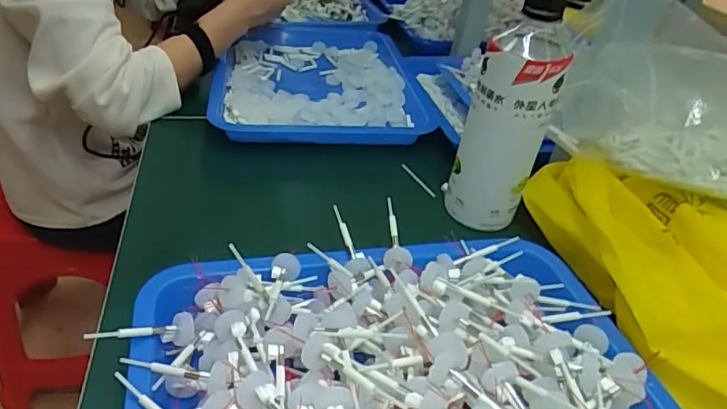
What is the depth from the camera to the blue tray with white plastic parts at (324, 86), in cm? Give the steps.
Edges: (205, 114), (431, 118)
Physical size across the line of sight ≈ 30.2 cm
Apparent size = √((431 - 205)² + (118 - 114)²) = 226 px
Focal length ≈ 530 px
Depth = focal length · physical size / apparent size = 530 · 30.2 / 226 = 70.8 cm
